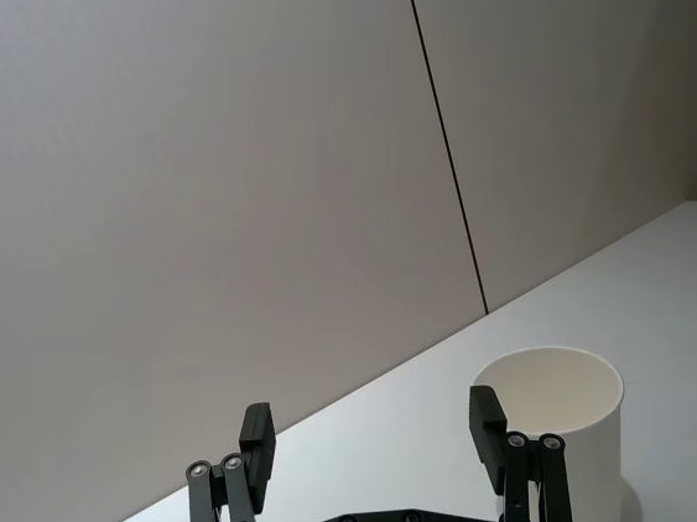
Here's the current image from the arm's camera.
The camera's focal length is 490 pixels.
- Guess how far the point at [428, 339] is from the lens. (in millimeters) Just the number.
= 588
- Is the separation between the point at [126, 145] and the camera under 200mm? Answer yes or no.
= no
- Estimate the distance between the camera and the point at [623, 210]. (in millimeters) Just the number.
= 714
